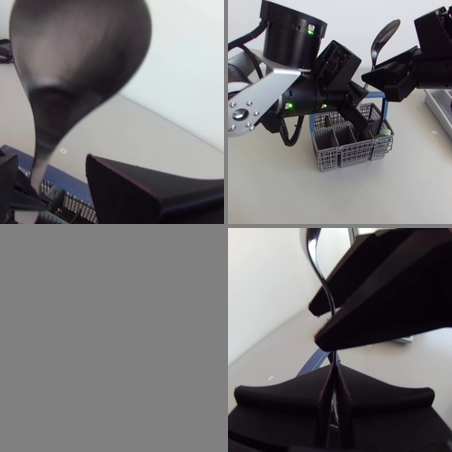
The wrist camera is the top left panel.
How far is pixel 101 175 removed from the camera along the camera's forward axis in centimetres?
10.3

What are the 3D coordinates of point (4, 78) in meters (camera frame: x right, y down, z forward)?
(-0.456, -0.144, 0.790)

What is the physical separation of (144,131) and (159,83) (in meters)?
0.186

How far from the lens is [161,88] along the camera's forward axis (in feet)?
2.391

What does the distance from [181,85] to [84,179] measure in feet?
1.453

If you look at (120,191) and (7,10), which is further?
(7,10)

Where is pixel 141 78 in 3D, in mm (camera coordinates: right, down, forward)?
(113, -121, 762)

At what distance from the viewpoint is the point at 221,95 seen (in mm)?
607

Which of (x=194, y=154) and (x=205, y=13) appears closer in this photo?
(x=205, y=13)

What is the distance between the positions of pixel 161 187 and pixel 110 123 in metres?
0.604

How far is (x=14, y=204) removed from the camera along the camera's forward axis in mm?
113

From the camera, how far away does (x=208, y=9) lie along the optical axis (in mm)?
527

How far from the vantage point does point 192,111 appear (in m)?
0.687

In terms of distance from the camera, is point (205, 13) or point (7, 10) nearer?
point (205, 13)

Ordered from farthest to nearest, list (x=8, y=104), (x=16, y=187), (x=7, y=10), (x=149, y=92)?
(x=7, y=10) → (x=149, y=92) → (x=8, y=104) → (x=16, y=187)

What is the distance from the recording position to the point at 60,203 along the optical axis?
13.76 inches

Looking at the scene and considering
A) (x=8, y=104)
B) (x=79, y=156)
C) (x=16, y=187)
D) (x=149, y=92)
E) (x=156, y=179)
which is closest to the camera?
(x=156, y=179)

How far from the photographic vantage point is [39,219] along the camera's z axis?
0.915 feet

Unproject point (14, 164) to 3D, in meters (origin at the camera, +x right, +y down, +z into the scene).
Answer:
(-0.055, 0.032, 0.109)

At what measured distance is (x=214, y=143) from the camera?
2.206 ft

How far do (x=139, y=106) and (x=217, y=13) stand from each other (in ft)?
1.452

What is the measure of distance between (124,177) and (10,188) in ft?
0.225

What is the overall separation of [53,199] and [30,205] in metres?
0.217
